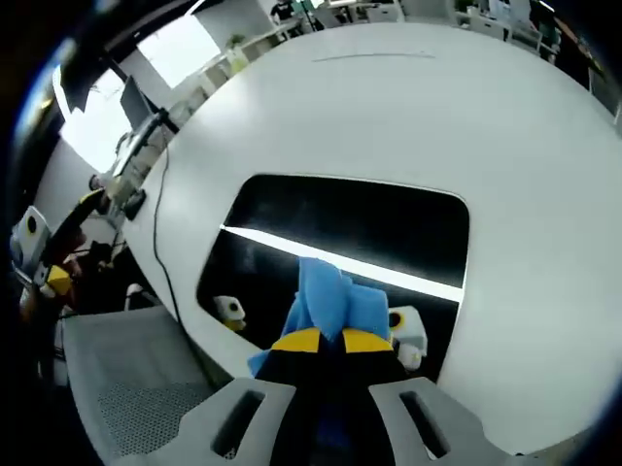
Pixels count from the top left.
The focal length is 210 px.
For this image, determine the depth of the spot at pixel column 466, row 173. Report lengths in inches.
Close to 5.6 inches.
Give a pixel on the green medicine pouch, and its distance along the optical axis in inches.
There isn't a green medicine pouch in this view.
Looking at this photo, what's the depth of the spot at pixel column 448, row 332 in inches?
Around 4.0 inches.
